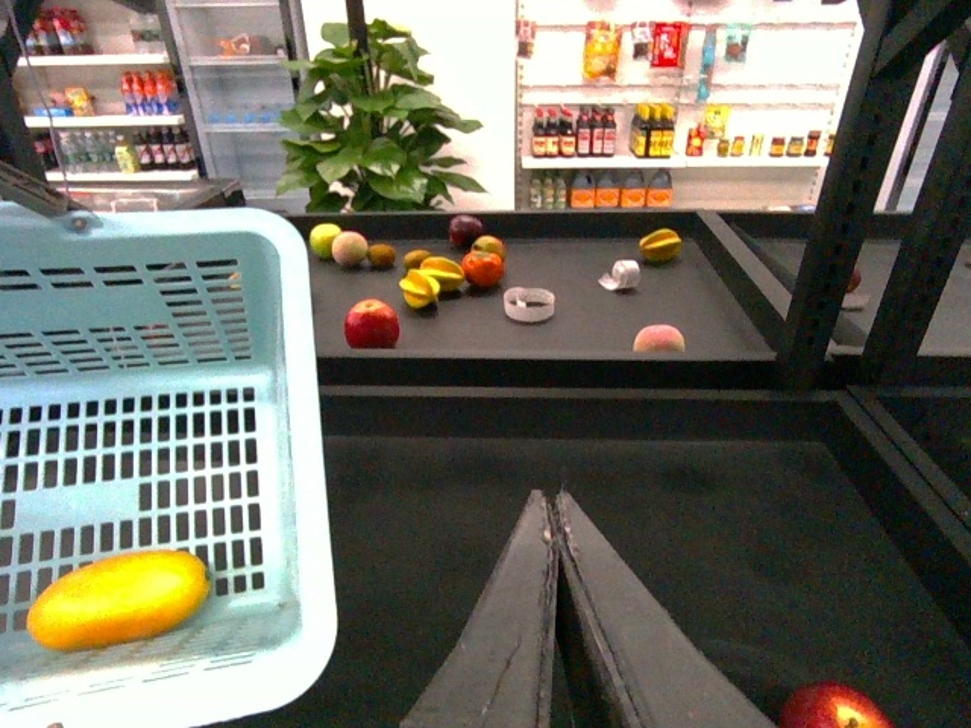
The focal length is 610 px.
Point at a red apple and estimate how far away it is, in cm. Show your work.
Pixel: (372, 326)
Opposite edges: (345, 323), (398, 323)
Size in pixels = 398 - 345 = 53 px
Real size: about 8.8 cm
Distance from the camera = focal length * real size / size in pixels = 610 * 8.8 / 53 = 101.3 cm
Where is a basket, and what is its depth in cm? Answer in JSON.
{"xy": [160, 410], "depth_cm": 51.5}
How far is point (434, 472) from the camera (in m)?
0.77
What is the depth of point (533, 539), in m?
0.08
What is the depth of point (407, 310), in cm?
116.8
